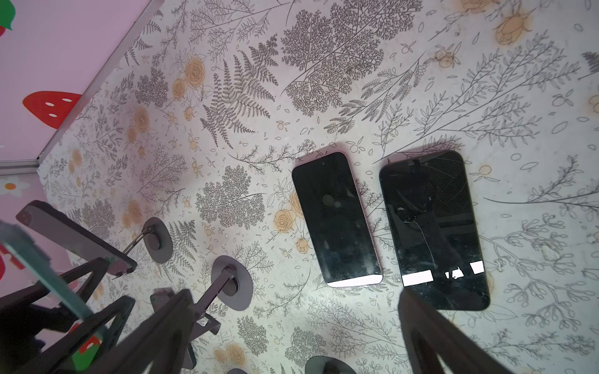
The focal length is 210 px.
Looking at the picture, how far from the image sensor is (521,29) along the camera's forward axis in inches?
6.62

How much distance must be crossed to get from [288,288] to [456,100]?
281 millimetres

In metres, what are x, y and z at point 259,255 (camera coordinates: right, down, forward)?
(-0.054, 0.098, 0.309)

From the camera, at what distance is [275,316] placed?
1.025 ft

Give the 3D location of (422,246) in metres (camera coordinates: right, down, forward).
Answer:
(0.128, 0.060, 0.213)

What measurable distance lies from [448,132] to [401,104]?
0.05 meters

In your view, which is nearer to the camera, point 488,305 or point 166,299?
point 488,305

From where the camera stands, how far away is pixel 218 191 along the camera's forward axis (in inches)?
12.75

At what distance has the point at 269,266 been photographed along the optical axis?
0.30 metres

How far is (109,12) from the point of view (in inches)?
13.46

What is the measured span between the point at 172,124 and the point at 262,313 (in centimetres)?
31.6

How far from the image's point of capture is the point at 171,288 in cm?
40.9

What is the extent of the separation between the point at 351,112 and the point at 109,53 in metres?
0.46

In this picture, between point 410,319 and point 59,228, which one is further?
point 59,228

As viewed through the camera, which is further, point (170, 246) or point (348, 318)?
point (170, 246)

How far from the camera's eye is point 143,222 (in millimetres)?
417

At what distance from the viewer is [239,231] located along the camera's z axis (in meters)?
0.32

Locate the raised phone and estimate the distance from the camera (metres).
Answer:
(74, 236), 0.290 metres
